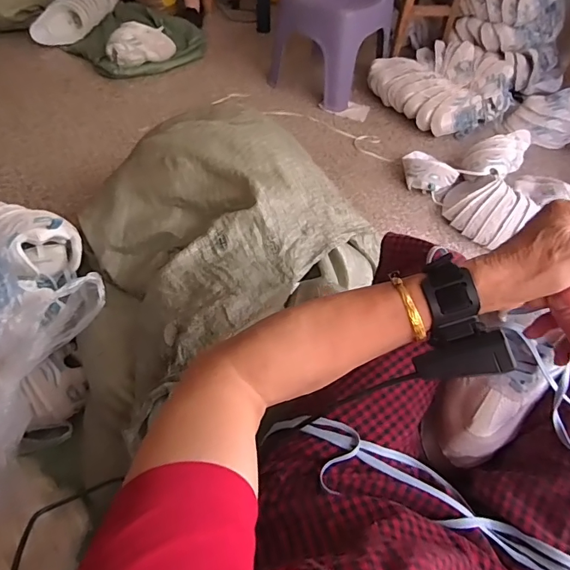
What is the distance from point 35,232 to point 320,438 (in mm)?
579

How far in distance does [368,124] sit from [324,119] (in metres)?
0.171

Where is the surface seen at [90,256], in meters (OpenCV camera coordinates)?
(-0.372, -0.056, 0.816)

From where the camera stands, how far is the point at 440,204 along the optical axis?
1236mm

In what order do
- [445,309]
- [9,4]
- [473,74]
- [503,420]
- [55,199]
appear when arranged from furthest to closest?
1. [9,4]
2. [473,74]
3. [55,199]
4. [503,420]
5. [445,309]

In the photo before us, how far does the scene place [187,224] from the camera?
791 millimetres

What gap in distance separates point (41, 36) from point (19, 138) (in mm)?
709

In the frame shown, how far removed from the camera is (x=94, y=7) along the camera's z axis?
1.823m

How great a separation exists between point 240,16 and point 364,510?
2266 millimetres

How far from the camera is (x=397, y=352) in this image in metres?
0.467

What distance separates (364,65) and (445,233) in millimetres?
981

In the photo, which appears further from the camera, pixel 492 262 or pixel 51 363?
pixel 51 363

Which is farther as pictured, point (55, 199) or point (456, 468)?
point (55, 199)

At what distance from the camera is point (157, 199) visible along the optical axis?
788 millimetres

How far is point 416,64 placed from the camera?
5.179ft

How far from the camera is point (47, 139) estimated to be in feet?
4.458

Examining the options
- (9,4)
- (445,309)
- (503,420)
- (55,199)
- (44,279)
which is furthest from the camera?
(9,4)

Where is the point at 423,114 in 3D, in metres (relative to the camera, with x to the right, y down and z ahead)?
(0.474, -0.582, 1.396)

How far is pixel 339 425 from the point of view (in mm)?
445

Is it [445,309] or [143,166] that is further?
[143,166]

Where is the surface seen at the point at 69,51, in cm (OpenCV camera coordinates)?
(-88.6, -96.6, 172.8)

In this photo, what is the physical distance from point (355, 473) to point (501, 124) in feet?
4.891

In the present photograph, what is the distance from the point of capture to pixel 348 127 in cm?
151.3
